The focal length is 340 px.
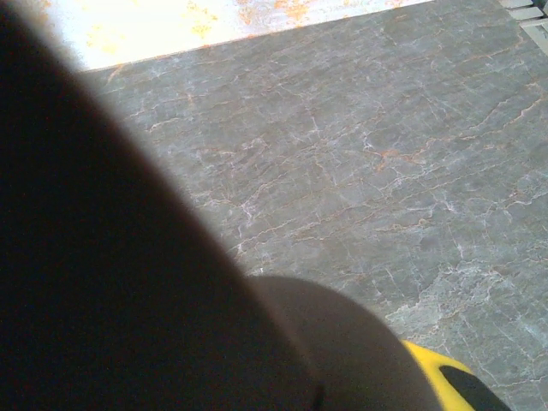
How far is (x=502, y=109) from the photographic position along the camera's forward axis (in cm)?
34.7

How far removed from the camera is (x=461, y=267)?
26.8 cm

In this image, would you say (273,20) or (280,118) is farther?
(273,20)

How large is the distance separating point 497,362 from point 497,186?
0.152m

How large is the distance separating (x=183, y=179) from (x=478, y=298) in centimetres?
29.9

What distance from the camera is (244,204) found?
337mm

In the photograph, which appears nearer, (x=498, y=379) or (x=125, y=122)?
(x=498, y=379)

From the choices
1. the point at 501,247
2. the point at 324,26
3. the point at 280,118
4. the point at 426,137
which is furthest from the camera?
the point at 324,26

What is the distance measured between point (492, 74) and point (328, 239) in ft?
0.906

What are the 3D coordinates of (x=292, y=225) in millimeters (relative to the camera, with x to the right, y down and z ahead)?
(14, 22, 315)

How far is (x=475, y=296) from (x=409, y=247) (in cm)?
6.0

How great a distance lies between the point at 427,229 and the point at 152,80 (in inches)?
16.38

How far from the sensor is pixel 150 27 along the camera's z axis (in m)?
0.482

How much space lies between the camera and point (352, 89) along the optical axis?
400 millimetres

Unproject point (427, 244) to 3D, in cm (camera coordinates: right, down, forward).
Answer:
(12.8, 3.6, 28.4)

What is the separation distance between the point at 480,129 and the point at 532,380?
0.748 feet

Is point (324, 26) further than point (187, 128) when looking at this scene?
Yes

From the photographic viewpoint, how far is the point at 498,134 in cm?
33.1

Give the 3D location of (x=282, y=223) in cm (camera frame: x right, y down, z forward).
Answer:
(0.5, 2.0, 31.8)

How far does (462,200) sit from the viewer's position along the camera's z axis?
299 mm

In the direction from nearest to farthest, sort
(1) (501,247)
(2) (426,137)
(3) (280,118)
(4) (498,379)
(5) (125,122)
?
(4) (498,379) < (1) (501,247) < (2) (426,137) < (3) (280,118) < (5) (125,122)

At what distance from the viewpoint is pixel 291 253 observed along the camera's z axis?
0.300m

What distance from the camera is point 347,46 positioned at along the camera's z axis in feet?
1.461
